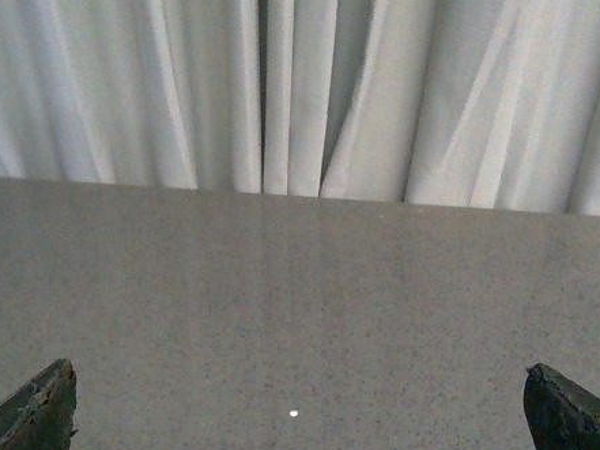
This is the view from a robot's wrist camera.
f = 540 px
Query: Estimate the distance that separates the point at column 309, row 210 and the white curtain located at column 270, row 46.
Result: 192 millimetres
Query: Would you say the point at column 41, row 208 lies more than 1100 millimetres from where the camera is?
Result: no
Query: Quick sanity check: the white curtain located at column 270, row 46 more than 1000 millimetres out from the camera?
Result: no
Query: Is it the point at column 553, row 31 or the point at column 528, row 365 that's farther from the camera?
Result: the point at column 553, row 31
Query: Estimate how far from the lens the point at column 309, row 210 is.
Result: 661 millimetres
Query: How far is the point at column 393, row 78 from me, looking through this camera?
Result: 609 millimetres
